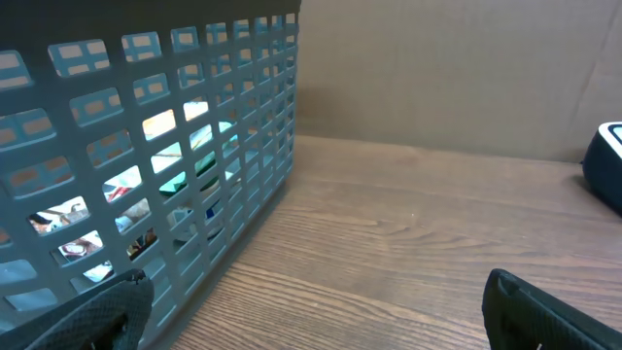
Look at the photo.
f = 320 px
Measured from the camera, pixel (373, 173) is 51.7 cm away.
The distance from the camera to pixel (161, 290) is 25.2 cm.
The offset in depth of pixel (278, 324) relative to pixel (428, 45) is -25.3 cm.
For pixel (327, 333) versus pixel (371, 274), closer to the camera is pixel (327, 333).
